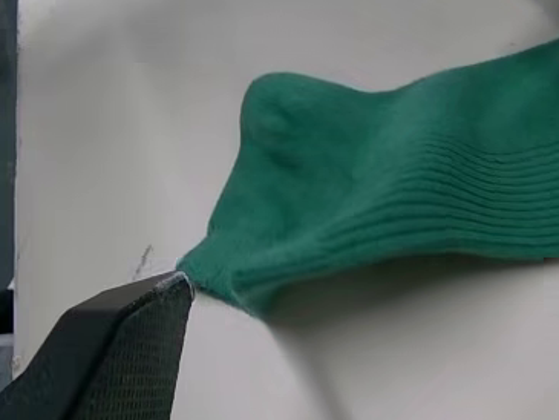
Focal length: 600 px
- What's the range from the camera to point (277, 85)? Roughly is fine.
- The camera is 19 centimetres from point (277, 85).
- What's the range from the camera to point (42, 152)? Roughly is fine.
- The camera is 23 centimetres from point (42, 152).
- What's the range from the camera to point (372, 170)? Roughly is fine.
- The camera is 17 centimetres from point (372, 170).
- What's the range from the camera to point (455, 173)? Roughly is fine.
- The camera is 15 centimetres from point (455, 173).
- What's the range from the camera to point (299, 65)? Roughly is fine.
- The camera is 22 centimetres from point (299, 65).
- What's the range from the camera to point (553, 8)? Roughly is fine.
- The camera is 20 centimetres from point (553, 8).
